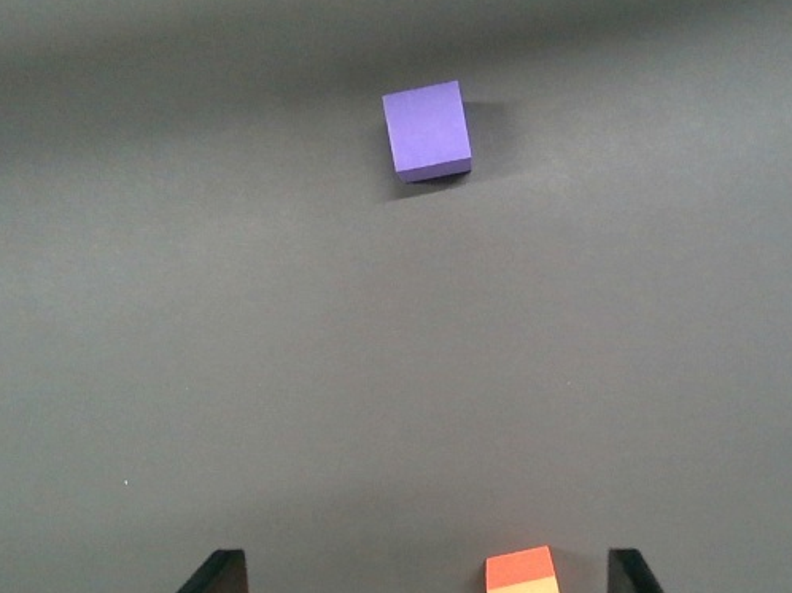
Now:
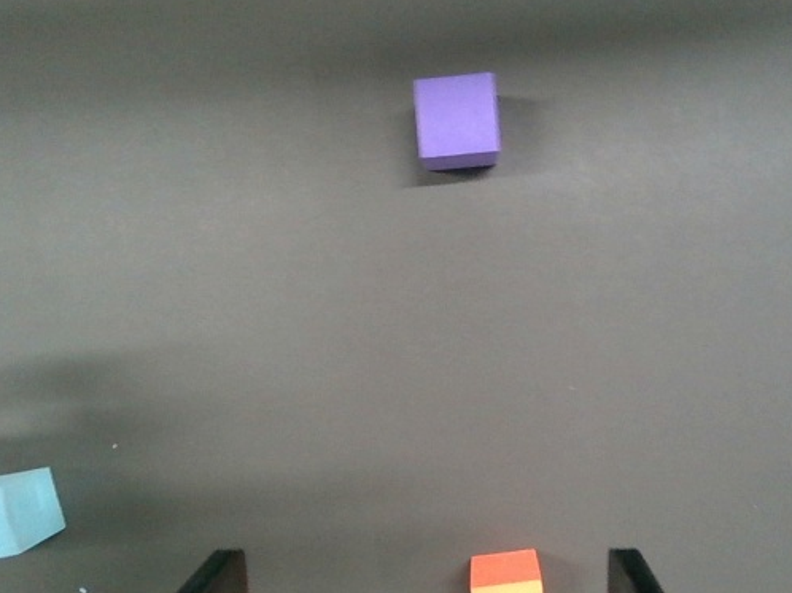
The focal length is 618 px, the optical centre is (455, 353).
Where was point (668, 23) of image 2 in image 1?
[629, 13]
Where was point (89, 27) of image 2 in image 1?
[63, 76]
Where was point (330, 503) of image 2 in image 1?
[341, 518]
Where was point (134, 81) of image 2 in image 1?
[111, 124]
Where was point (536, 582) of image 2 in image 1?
[551, 579]
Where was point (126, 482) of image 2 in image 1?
[140, 515]
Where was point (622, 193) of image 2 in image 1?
[599, 185]
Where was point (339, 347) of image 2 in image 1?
[335, 364]
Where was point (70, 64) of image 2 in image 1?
[48, 113]
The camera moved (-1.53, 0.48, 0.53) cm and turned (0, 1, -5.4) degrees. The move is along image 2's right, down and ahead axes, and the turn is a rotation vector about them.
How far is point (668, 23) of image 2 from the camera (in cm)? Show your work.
In image 1: (629, 13)
Lens distortion: small
With the camera's turn undone = (629, 13) rotated by (0, -1, 5.4) degrees = (648, 32)
Disparity in x = 648 - 668 = -20 px
Pixels from centre = 648 - 455 = 193 px
Depth = (focal length × move right - pixels from centre × move ahead) / disparity = (618 × (-1.53) - 193 × 0.53) / (-20) = (-945.54 - 102.29) / (-20) = -1047.83 / (-20) = 52.4 cm
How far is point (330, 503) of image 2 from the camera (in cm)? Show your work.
In image 1: (341, 518)
Lens distortion: small
With the camera's turn undone = (341, 518) rotated by (0, -1, 5.4) degrees = (315, 507)
Disparity in x = 315 - 330 = -15 px
Pixels from centre = 315 - 455 = -140 px
Depth = (focal length × move right - pixels from centre × move ahead) / disparity = (618 × (-1.53) - (-140) × 0.53) / (-15) = (-945.54 - (-74.2)) / (-15) = -871.34 / (-15) = 58.1 cm
